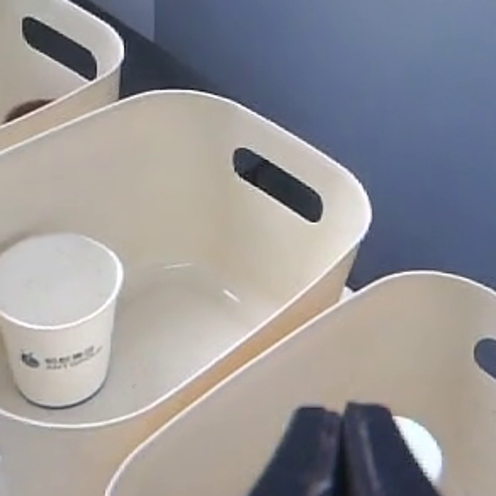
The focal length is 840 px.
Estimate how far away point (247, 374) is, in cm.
38.1
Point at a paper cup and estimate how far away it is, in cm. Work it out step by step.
Location: (55, 316)
Endpoints: (54, 233), (54, 408)
Size in the image = 408 - 233 = 175 px
Real size ≈ 10.3 cm
Depth = focal length * real size / size in the image = 840 * 10.3 / 175 = 49.4 cm
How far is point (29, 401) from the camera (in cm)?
50.1
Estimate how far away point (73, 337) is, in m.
0.46
